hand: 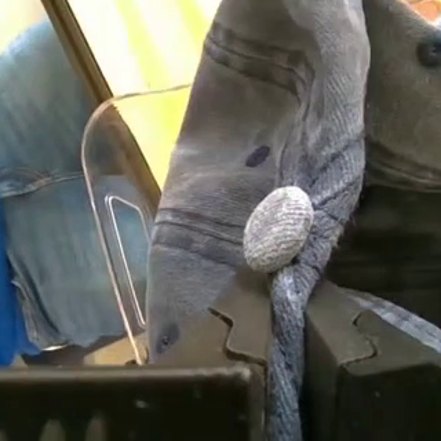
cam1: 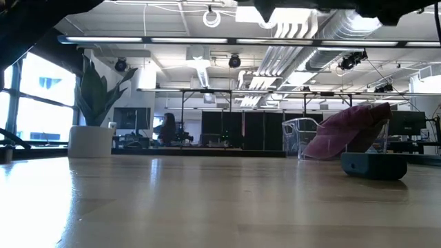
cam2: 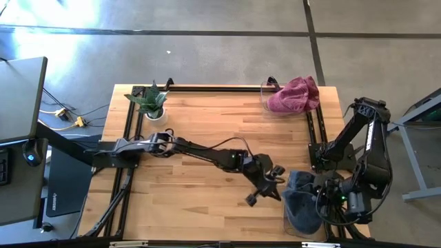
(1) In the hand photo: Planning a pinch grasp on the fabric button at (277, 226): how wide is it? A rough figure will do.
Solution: Approx. 2 cm
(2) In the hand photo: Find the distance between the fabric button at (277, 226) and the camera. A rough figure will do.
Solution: Approx. 9 cm
